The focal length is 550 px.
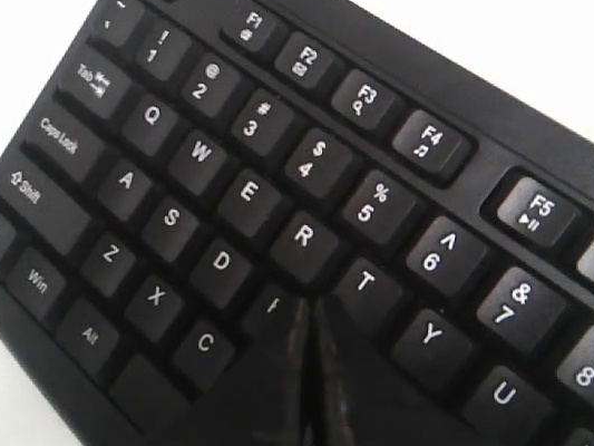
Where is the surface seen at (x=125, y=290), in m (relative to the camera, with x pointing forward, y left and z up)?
(0.155, 0.048, -0.019)

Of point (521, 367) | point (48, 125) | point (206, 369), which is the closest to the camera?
point (521, 367)

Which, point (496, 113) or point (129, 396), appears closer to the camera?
point (496, 113)

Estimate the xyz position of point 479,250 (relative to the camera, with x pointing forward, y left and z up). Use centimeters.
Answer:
(12.4, -4.1, -0.6)

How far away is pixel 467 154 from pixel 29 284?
0.131m

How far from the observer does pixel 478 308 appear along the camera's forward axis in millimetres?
123

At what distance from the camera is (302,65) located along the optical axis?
0.142 meters

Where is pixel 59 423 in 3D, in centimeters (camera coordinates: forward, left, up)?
(17.6, 7.4, -6.3)

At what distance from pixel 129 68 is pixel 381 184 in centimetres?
8.4

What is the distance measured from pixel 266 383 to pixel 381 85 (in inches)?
3.24

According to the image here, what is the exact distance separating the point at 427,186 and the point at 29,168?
0.393ft

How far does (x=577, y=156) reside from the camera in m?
0.122

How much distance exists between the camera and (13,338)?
0.567ft

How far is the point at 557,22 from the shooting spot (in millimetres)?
144

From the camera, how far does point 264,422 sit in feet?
0.223

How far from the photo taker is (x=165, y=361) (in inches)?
5.89

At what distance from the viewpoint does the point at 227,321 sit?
0.144 meters

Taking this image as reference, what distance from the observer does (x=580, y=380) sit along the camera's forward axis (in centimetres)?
11.5

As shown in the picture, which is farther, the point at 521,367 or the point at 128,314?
the point at 128,314

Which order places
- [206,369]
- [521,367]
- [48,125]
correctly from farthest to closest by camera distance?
[48,125] > [206,369] > [521,367]

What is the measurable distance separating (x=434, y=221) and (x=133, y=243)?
3.29 inches

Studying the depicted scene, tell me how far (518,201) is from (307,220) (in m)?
0.050

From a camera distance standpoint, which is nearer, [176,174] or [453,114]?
[453,114]
